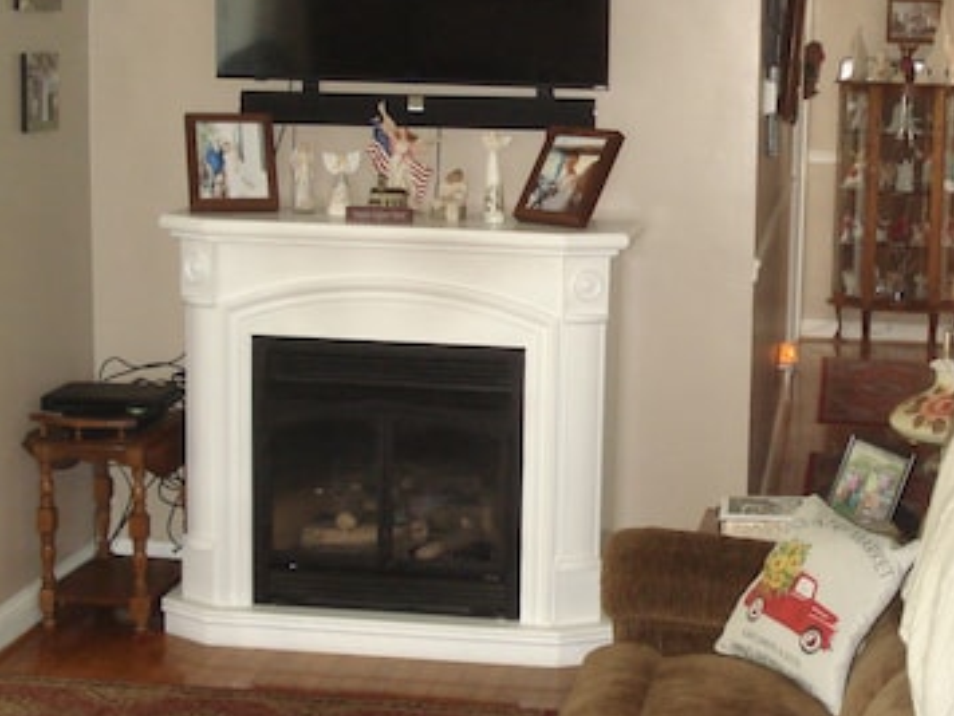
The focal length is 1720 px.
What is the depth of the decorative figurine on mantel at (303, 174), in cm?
490.2
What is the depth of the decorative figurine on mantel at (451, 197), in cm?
477.3
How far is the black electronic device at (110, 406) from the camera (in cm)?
473.0
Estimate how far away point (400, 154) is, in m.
4.816
